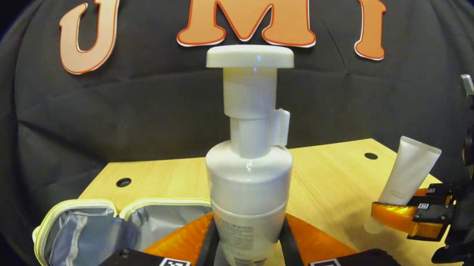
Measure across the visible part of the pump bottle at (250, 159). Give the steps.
Physical size ≈ 4.4 cm
Edge pixels: (205, 159), (292, 160)
Size in the image = √((292 - 205)² + (160 - 159)²) = 87 px
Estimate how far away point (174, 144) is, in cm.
57.7
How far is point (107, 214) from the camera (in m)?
0.299
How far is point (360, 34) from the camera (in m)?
0.454
